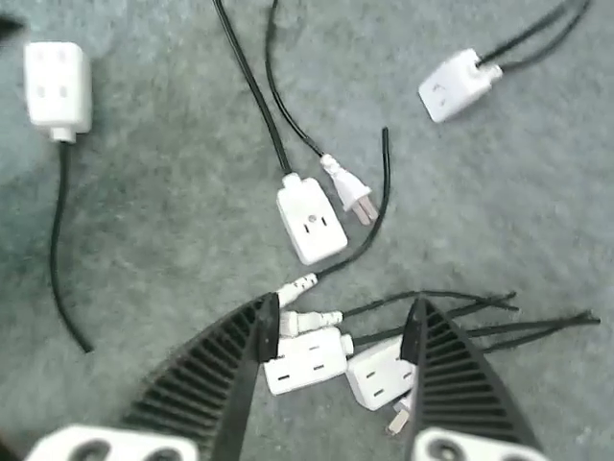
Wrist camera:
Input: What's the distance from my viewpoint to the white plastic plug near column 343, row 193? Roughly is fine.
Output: The white plastic plug near column 343, row 193 sits about 29 cm away.
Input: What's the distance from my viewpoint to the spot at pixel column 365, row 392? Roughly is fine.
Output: The spot at pixel column 365, row 392 sits about 26 cm away.
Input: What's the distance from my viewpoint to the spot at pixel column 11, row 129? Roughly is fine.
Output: The spot at pixel column 11, row 129 sits about 26 cm away.
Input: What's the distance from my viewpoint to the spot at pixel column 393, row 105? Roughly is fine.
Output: The spot at pixel column 393, row 105 sits about 31 cm away.
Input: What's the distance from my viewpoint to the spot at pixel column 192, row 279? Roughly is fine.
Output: The spot at pixel column 192, row 279 sits about 27 cm away.
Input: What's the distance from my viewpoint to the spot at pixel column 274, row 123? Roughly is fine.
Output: The spot at pixel column 274, row 123 sits about 29 cm away.
